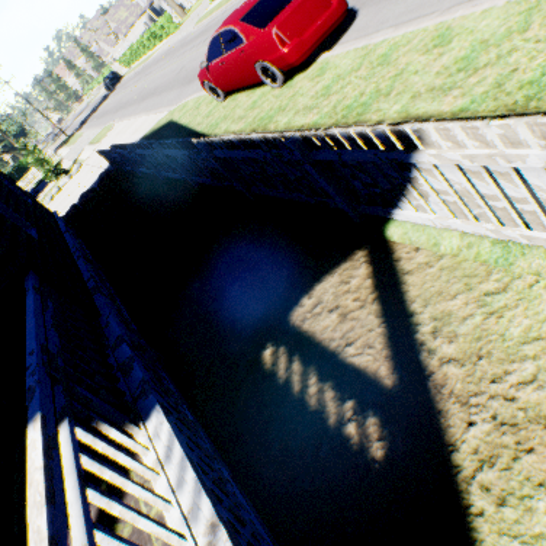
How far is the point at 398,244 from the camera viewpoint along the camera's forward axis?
15.1 ft

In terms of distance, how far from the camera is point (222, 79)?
10756 mm

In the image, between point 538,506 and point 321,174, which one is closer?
point 538,506

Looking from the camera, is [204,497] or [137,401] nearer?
[204,497]

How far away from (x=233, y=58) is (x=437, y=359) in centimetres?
826

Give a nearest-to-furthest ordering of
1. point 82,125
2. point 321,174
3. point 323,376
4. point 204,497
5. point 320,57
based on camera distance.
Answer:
point 204,497
point 323,376
point 321,174
point 320,57
point 82,125

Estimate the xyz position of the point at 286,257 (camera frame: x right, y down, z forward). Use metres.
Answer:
(0.14, -0.21, 5.69)

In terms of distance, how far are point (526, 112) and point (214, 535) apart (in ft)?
13.8

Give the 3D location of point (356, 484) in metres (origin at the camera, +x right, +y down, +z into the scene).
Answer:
(0.53, 1.41, 3.49)

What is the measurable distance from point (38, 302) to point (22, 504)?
1803mm

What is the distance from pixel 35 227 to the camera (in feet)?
25.8

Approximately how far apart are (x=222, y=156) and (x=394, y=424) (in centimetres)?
415

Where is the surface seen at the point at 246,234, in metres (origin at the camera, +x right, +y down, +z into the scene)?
(-0.41, -0.58, 6.74)

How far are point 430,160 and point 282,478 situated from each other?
2637 millimetres

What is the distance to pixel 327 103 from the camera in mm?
7371

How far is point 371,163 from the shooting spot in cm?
396

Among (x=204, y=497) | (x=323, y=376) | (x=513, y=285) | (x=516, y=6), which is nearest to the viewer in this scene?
(x=204, y=497)

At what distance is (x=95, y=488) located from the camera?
2.25 metres

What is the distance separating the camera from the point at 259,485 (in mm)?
3991

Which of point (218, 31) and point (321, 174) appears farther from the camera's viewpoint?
point (218, 31)

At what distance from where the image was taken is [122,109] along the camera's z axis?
2965cm

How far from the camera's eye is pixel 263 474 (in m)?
4.03

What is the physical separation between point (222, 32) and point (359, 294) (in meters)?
7.64
